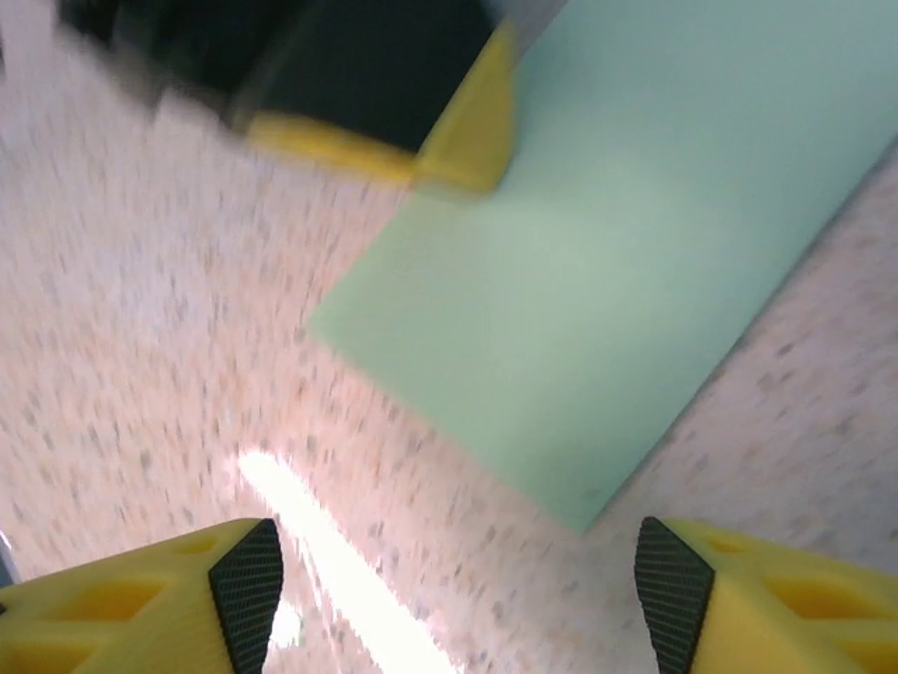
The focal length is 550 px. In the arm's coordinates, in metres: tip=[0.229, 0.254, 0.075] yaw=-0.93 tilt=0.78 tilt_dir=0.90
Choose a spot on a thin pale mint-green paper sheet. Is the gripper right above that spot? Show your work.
Thin pale mint-green paper sheet: at (550, 316)
Where the gripper would land: (516, 530)
Offset right in the image ~ 0.013 m
Offset up in the image ~ 0.063 m
Image right, in the arm's axes = (cos(yaw), sin(yaw)) = (cos(-0.93), sin(-0.93)) = (0.598, -0.802)
Image up, in the arm's axes = (-sin(yaw), cos(yaw)) = (0.802, 0.598)
Move = offset right * image right + offset up * image up = 0.013 * (0.598, -0.802) + 0.063 * (0.802, 0.598) = (0.058, 0.027) m
New position = tip + move = (0.229, 0.254) + (0.058, 0.027) = (0.287, 0.281) m
Length of the move = sqrt(0.058**2 + 0.027**2) = 0.064 m
Lined up (within 0.02 m)? 0.064 >= 0.02, so no
